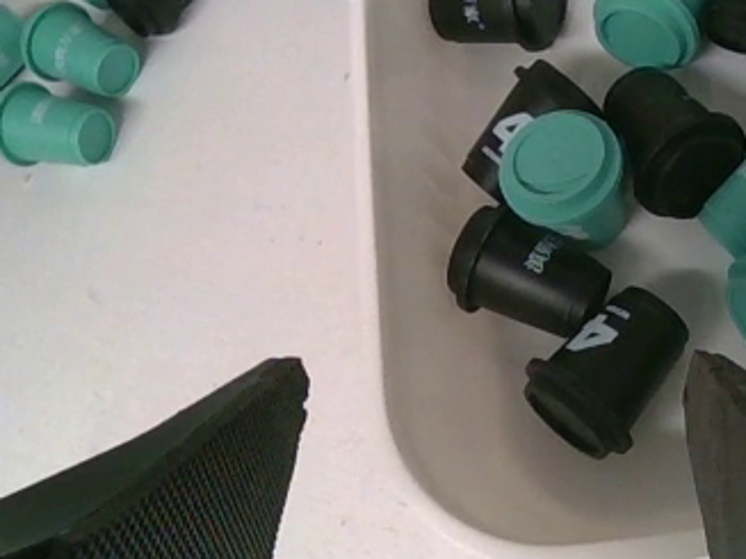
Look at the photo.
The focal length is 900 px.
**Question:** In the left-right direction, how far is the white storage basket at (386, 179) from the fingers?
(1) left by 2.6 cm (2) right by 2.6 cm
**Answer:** (1) left by 2.6 cm

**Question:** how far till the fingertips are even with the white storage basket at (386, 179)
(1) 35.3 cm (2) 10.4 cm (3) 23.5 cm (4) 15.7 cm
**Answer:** (2) 10.4 cm

